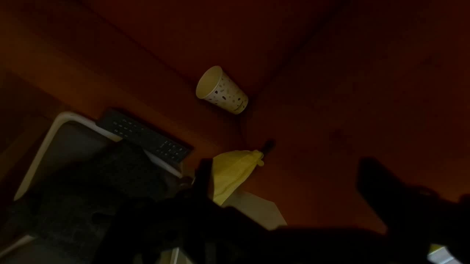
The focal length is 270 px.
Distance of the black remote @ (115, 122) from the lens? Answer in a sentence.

In this image, the depth of the black remote @ (115, 122) is roughly 0.445 m.

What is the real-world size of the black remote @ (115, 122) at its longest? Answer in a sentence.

At its longest, the black remote @ (115, 122) measures roughly 0.166 m.

